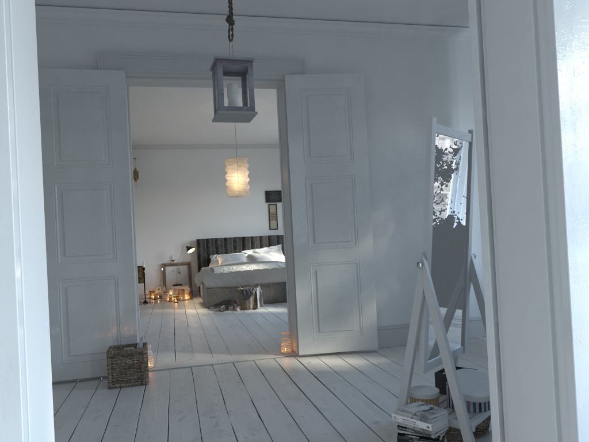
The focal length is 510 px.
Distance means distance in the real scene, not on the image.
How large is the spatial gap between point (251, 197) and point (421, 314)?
7.80 metres

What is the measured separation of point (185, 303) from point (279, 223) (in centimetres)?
255

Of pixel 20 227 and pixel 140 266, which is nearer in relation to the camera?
pixel 20 227

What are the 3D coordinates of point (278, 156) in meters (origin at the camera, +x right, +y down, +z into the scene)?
(-0.31, -1.44, 10.02)

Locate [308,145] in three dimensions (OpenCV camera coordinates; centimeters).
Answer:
(11, -70, 426)

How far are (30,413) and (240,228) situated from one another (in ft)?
28.7

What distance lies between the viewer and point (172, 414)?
2985 millimetres

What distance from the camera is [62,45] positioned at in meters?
3.91

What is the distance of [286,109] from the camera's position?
170 inches

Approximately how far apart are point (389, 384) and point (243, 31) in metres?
2.99

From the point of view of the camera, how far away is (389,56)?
14.9 ft

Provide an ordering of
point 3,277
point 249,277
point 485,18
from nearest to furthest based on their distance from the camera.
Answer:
point 3,277, point 485,18, point 249,277

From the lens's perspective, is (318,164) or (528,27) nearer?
(528,27)

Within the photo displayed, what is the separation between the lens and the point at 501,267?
61.4 inches

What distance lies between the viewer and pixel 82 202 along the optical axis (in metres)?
3.84

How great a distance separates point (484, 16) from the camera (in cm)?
158

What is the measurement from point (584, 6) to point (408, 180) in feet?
10.7

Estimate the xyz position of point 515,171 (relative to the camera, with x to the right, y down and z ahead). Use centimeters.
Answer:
(64, -17, 148)

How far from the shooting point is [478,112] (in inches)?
64.6

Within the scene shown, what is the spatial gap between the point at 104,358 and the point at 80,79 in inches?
83.4

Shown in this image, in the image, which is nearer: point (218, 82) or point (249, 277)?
point (218, 82)

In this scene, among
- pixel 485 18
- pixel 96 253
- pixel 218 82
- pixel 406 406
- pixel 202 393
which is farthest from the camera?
pixel 96 253

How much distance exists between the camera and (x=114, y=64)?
3966 mm
